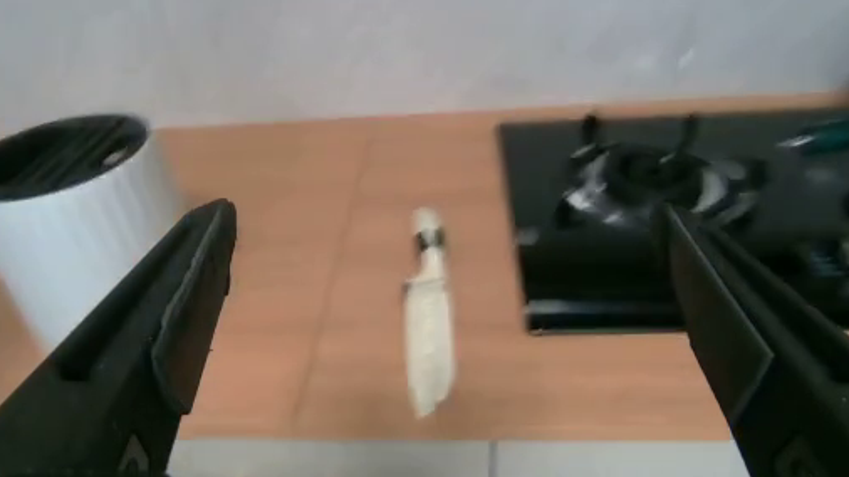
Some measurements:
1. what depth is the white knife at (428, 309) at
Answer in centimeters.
48.2 cm
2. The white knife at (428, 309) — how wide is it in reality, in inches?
1.6 in
